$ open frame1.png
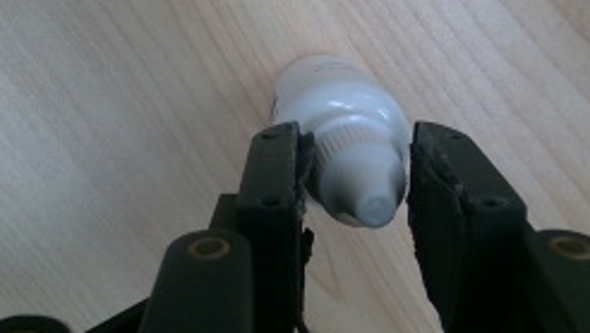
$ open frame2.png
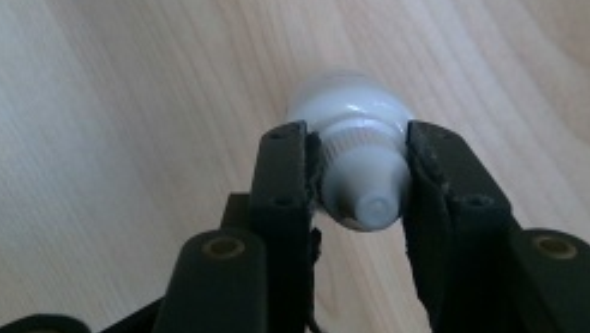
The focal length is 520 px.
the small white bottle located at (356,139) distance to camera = 0.100 m
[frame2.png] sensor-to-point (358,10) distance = 0.180 m
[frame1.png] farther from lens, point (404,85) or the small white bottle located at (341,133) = point (404,85)
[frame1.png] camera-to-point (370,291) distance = 0.181 m
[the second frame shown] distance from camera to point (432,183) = 0.086 m
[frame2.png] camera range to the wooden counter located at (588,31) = 0.183 m
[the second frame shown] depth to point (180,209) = 0.197 m
